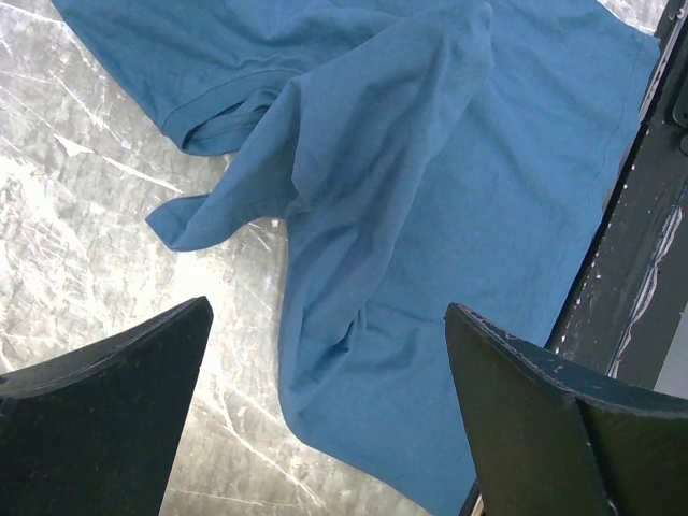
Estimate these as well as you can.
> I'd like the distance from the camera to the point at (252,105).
311 millimeters
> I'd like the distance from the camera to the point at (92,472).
82 millimeters
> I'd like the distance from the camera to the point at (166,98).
318 millimeters
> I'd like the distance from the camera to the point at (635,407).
61 millimeters
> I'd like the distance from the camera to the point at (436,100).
228 millimeters
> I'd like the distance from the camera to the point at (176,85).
321 millimeters
